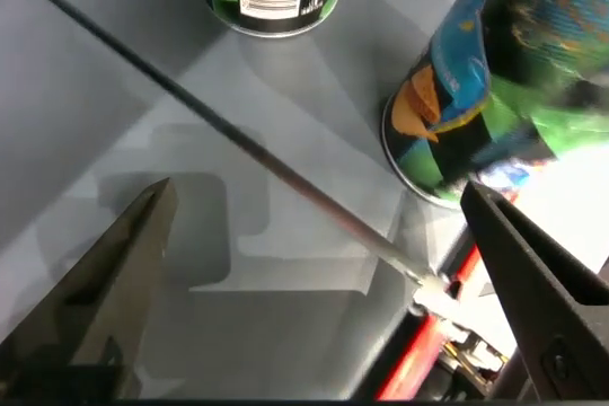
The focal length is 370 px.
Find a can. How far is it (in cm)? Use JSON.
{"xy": [267, 18], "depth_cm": 16.2}
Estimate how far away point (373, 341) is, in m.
0.138
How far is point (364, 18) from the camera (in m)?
0.179
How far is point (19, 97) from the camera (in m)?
0.156
